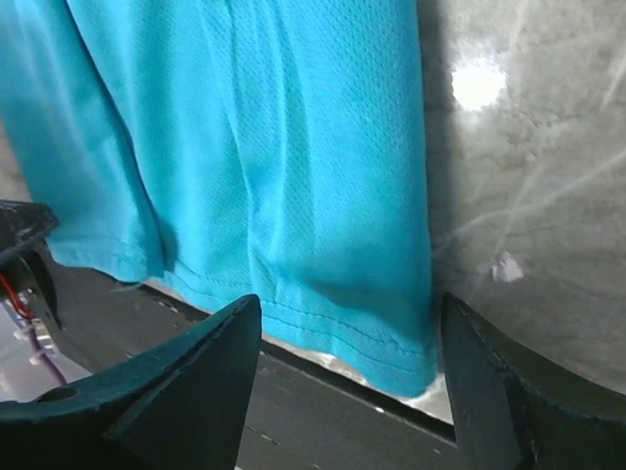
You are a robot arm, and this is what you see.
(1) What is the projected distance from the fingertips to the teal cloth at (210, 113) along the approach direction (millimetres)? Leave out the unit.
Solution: 61
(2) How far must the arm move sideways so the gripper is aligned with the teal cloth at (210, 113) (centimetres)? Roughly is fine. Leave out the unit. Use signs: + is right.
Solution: -5
